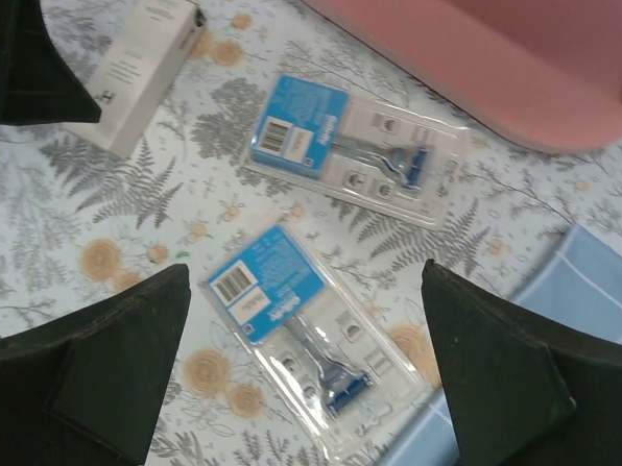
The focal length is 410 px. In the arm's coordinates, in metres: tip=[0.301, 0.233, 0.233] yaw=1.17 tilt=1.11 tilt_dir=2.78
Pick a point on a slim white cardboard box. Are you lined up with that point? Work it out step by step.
Slim white cardboard box: pixel (143, 62)
Spot straight below the gripper: (327, 299)
Gap right in the image ≈ -0.171 m
Gap up in the image ≈ 0.216 m
Image right, in the arm's axes = (cos(yaw), sin(yaw)) = (cos(1.17), sin(1.17)) = (0.390, 0.921)
Image up, in the arm's axes = (-sin(yaw), cos(yaw)) = (-0.921, 0.390)
Move = gap right × image right + gap up × image up = -0.171 × (0.390, 0.921) + 0.216 × (-0.921, 0.390) = (-0.266, -0.073) m
Goal = tip + move = (0.301, 0.233) + (-0.266, -0.073) = (0.035, 0.160) m
Distance to move = √((-0.266)² + (-0.073)²) = 0.276 m
Lined up (within 0.02 m)? 0.276 ≥ 0.02, so no
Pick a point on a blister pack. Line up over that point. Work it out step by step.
Blister pack: pixel (344, 379)
Spot straight below the gripper: (327, 299)
Gap right in the image ≈ 0.015 m
Gap up in the image ≈ -0.068 m
Image right, in the arm's axes = (cos(yaw), sin(yaw)) = (cos(1.17), sin(1.17)) = (0.390, 0.921)
Image up, in the arm's axes = (-sin(yaw), cos(yaw)) = (-0.921, 0.390)
Move = gap right × image right + gap up × image up = 0.015 × (0.390, 0.921) + (-0.068) × (-0.921, 0.390) = (0.068, -0.013) m
Goal = tip + move = (0.301, 0.233) + (0.068, -0.013) = (0.369, 0.220) m
Distance to move = √(0.068² + (-0.013)²) = 0.069 m
Already lined up (within 0.02 m)? 0.069 ≥ 0.02, so no
